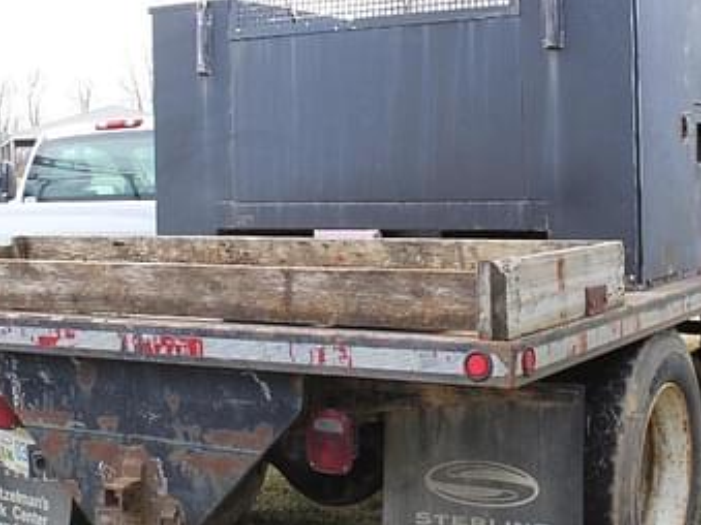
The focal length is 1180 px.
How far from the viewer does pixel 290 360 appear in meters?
2.99

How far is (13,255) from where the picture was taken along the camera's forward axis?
4.75 meters

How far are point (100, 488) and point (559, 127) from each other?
6.45 feet

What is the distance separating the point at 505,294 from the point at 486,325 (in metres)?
0.09

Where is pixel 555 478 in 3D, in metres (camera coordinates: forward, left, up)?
(3.20, -0.55, -0.58)

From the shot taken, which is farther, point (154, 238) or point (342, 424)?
point (154, 238)

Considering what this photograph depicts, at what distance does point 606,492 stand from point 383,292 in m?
0.94

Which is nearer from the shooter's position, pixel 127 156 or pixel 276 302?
pixel 276 302

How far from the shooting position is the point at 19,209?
572cm

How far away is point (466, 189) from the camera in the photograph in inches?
172

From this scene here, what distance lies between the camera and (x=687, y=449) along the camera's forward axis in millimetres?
4022

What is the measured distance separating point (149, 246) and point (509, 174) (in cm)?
140

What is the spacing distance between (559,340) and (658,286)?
137cm

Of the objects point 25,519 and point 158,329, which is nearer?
point 158,329

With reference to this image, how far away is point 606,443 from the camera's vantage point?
11.1 feet

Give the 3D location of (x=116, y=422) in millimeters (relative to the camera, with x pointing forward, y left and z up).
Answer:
(3507, 686, -469)

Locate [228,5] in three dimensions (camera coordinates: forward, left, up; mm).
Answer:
(4780, 498, 1052)

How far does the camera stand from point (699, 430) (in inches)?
160

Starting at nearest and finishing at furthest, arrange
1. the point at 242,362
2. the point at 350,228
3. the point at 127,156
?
the point at 242,362
the point at 350,228
the point at 127,156

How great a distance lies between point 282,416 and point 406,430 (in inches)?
15.1

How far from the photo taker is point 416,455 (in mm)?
3351

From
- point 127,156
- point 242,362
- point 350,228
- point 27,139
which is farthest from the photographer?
point 27,139

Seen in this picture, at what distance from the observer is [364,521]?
4.82 m
